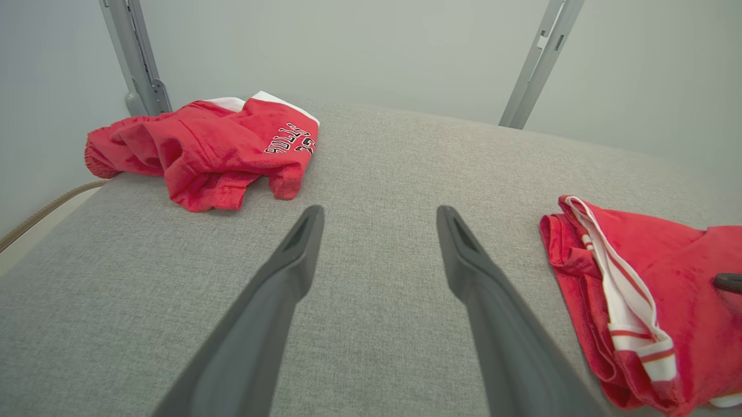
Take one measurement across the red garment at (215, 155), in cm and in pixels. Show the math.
True span ≈ 24.2 cm
Endpoints: (93, 173), (315, 141)
Span in pixels = √((315 − 93)² + (173 − 141)²) = 224 px
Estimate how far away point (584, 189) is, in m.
0.336
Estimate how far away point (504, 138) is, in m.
0.435
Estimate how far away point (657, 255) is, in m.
0.223
